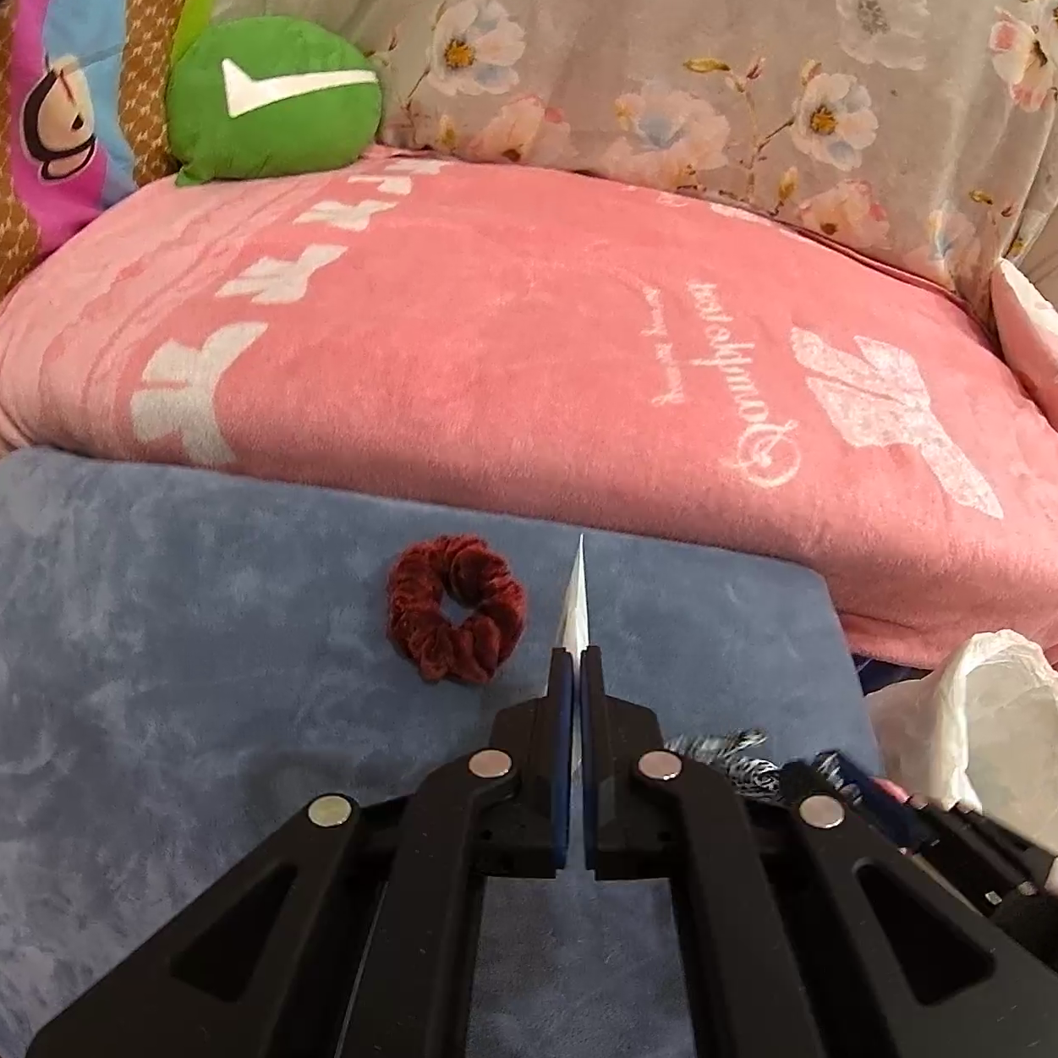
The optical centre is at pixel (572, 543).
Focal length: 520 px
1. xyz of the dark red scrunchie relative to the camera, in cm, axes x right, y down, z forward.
[-5.9, 2.1, 26.0]
